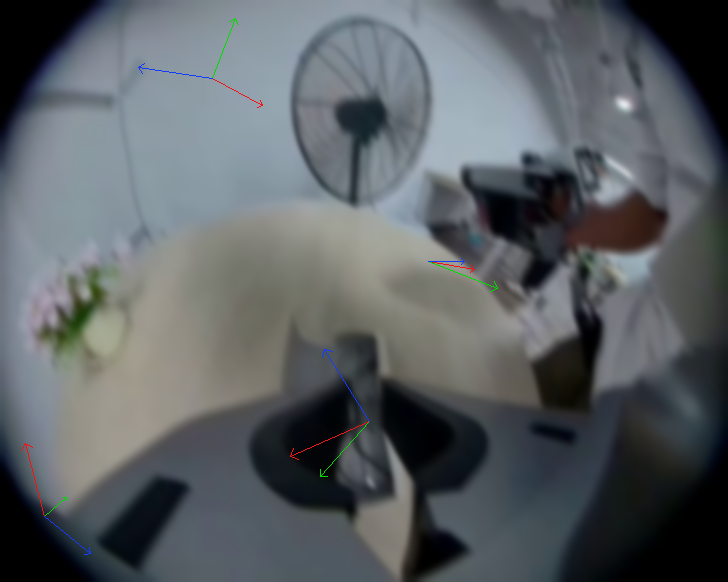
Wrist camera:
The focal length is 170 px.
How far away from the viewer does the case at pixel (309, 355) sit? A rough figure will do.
20 cm.
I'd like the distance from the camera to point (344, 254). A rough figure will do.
33 cm.
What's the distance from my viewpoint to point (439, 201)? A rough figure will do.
175 cm.
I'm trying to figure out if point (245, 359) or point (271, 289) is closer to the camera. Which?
Point (245, 359).
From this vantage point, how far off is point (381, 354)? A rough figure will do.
19 cm.
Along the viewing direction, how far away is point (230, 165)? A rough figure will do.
76 cm.
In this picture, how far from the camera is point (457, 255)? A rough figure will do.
173 cm.
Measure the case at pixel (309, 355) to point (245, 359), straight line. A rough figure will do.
8 cm.
